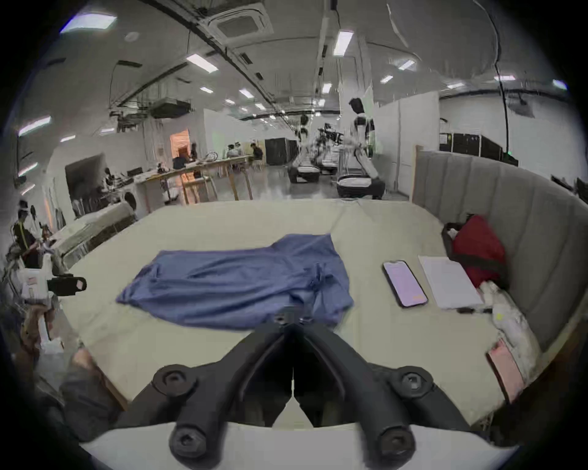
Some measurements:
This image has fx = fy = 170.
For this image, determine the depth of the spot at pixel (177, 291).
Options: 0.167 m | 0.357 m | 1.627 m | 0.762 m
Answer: 0.357 m
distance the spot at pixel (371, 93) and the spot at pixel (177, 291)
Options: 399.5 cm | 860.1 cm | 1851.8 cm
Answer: 399.5 cm
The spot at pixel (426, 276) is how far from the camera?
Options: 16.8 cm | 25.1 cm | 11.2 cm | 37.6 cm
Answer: 37.6 cm
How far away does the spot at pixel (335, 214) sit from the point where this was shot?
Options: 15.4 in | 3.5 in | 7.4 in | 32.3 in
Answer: 32.3 in
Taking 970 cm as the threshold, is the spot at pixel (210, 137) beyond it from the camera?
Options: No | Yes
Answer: No
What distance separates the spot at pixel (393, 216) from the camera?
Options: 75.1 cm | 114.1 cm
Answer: 75.1 cm
